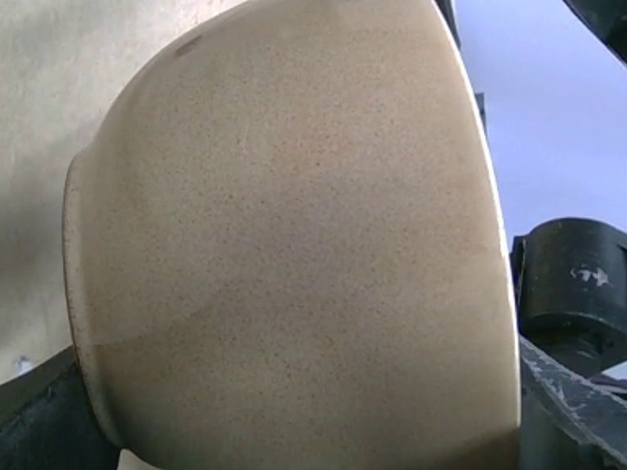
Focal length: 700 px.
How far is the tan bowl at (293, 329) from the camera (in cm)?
10.3
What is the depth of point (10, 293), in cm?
18.1
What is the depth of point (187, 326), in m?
0.098
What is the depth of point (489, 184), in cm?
9.2
